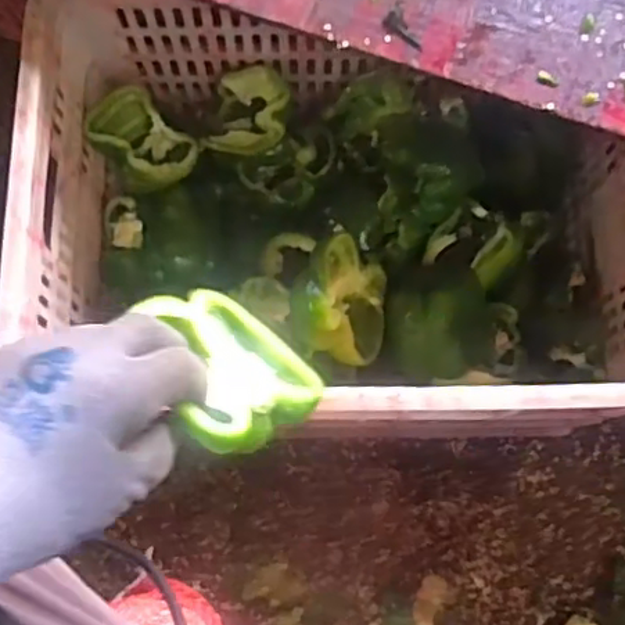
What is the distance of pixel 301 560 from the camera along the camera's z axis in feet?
2.595

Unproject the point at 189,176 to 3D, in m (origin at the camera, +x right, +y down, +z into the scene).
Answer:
(-0.121, -0.133, 0.774)

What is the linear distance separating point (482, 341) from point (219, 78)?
13.96 inches

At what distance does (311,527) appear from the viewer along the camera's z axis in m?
0.797

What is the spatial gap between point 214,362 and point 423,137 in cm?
45.6

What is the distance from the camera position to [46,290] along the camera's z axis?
2.016 ft

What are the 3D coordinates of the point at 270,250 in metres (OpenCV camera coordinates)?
(-0.038, -0.056, 0.717)

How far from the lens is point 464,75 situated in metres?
0.542

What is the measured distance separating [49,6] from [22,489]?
1.577 ft

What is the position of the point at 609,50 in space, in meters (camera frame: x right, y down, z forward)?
(0.205, -0.180, 0.548)

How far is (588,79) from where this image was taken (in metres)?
0.541

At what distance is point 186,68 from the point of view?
0.762 meters

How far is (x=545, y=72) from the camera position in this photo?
54.0 cm

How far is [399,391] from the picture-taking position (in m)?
0.544

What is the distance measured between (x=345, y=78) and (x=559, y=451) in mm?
435

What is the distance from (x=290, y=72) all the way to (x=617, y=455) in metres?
0.509

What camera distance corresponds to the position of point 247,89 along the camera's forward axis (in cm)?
74.9
